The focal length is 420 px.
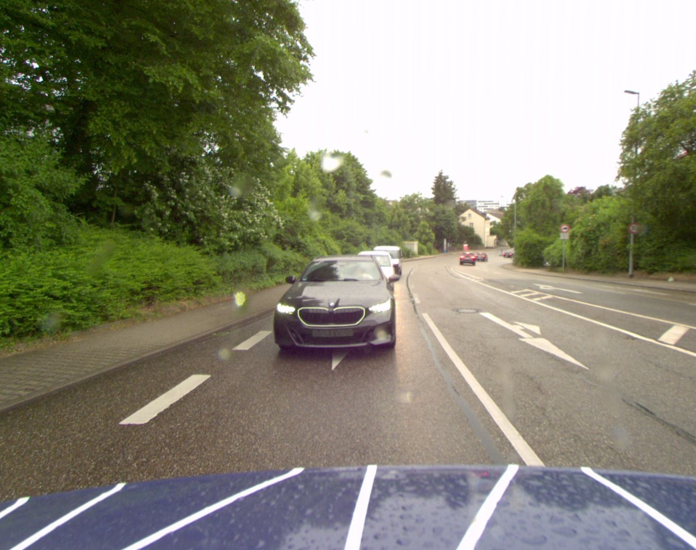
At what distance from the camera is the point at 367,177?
62.3 meters

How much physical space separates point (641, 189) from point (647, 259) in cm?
487

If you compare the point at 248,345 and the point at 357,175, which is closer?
the point at 248,345

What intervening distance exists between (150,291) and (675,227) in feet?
76.7

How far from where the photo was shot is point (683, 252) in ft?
63.3

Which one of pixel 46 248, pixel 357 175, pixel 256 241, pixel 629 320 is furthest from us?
pixel 357 175

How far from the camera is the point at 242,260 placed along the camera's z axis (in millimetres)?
14272

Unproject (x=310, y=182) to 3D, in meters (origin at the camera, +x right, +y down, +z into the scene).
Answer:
(-3.36, -8.74, 39.15)

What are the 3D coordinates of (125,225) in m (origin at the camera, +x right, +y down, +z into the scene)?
(-6.80, -1.56, 13.24)

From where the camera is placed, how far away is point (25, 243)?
7181 millimetres

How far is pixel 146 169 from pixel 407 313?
25.8 ft

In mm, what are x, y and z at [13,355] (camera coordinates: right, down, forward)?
(-4898, 1166, 6529)

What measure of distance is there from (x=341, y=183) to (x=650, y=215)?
3489cm

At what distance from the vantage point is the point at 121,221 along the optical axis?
13.1 m

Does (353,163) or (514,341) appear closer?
(514,341)

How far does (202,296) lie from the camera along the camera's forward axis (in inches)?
456

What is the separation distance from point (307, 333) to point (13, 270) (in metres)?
4.39

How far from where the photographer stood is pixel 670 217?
1968cm

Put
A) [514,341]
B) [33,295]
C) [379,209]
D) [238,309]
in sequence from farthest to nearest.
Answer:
[379,209]
[238,309]
[514,341]
[33,295]

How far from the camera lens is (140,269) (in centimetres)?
953

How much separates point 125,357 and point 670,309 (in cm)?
1348

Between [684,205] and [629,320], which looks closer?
[629,320]

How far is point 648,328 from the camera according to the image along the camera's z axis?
27.6 feet
